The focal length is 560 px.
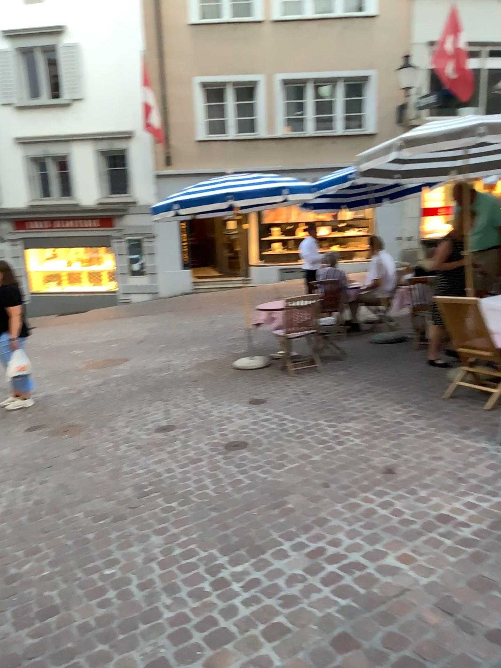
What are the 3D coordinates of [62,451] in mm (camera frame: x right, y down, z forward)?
(-1507, 1007, 4492)

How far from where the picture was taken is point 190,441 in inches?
173

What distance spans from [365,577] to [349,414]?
227 cm

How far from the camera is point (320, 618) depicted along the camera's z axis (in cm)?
216

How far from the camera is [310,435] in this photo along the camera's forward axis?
13.9ft

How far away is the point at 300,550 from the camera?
2.65 m

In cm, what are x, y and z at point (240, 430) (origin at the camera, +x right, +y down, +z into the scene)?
(-8, 84, 451)

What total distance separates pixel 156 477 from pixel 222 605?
152cm

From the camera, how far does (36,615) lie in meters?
2.39

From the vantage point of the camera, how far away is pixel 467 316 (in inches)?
180

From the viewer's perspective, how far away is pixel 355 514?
294 cm

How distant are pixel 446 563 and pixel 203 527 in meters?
1.25

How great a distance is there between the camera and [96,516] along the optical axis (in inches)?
129

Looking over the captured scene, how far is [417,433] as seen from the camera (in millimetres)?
4039

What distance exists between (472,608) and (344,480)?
4.27 ft

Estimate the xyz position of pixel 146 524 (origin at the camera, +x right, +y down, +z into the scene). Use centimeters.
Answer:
(-58, 110, 310)

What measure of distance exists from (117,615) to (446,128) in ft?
12.9
